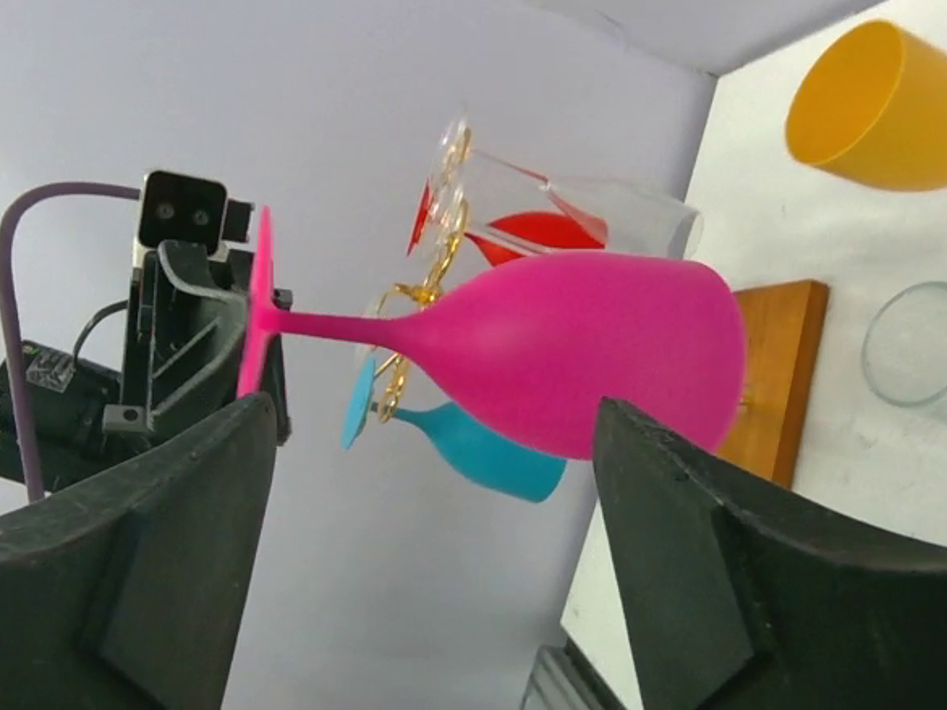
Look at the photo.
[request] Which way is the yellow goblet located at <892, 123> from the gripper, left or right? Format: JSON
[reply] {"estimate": "right"}
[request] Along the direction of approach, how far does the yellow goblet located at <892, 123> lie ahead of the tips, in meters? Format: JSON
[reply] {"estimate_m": 0.225}
